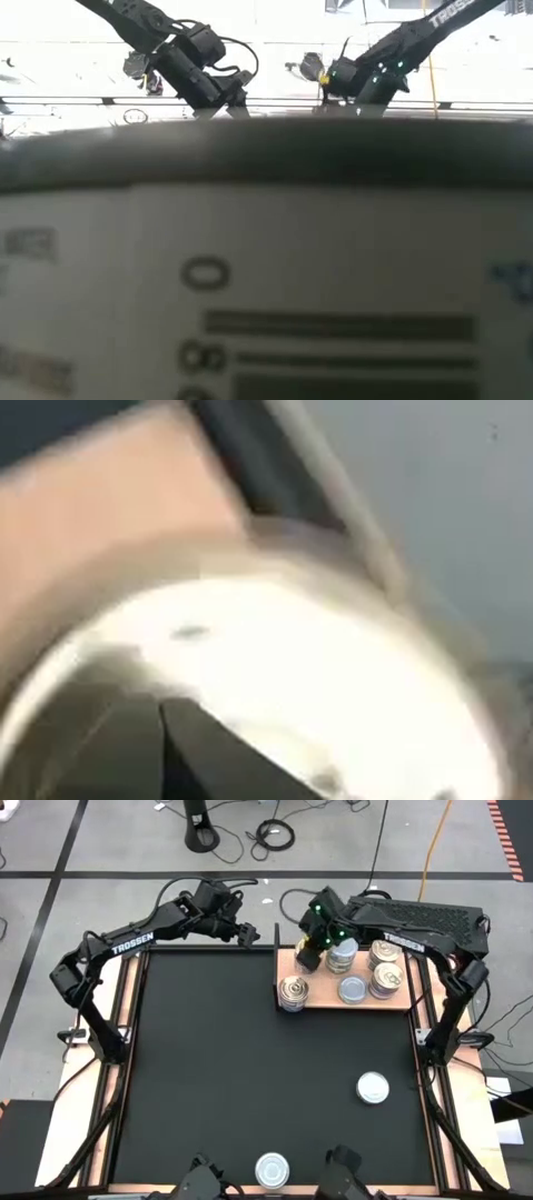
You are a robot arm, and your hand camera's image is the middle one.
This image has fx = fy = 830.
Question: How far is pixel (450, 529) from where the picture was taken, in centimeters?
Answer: 116.7

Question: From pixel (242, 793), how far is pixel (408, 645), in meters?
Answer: 0.053

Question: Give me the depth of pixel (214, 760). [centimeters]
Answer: 8.6

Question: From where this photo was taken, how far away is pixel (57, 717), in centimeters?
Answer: 11.5

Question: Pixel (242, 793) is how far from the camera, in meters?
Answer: 0.079

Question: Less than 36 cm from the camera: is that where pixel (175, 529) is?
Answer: Yes.

